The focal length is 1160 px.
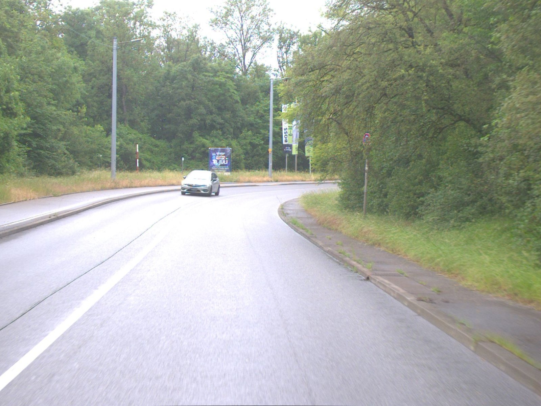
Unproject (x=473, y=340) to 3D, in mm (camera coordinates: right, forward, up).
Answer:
(1919, 10999, -1295)

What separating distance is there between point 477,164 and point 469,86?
3.40 m

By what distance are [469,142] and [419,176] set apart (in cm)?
336

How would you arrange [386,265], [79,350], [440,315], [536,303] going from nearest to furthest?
[79,350] < [440,315] < [536,303] < [386,265]

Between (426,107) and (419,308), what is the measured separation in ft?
48.1

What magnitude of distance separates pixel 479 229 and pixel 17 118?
29.9 meters

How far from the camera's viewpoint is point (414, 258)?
23.5m

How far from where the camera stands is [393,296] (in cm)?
1618

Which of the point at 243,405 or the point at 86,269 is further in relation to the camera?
the point at 86,269

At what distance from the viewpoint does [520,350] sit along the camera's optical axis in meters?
9.95

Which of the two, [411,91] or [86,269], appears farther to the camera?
[411,91]

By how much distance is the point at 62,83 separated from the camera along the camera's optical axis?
6469cm

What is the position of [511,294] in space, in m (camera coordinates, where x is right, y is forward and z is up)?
(3.17, 15.34, -1.20)

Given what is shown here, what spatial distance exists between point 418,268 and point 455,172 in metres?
11.0

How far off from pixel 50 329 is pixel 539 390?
5.35 metres

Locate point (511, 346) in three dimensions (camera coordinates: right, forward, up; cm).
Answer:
(211, 1021, -125)

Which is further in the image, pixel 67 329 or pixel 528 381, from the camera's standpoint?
pixel 67 329

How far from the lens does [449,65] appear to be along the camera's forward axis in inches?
1142

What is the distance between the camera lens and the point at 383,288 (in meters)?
17.4

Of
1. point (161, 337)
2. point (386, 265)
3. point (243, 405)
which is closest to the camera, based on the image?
point (243, 405)

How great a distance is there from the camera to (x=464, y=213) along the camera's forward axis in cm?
2966

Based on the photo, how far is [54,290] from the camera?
626 inches

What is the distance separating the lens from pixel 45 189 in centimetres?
5014
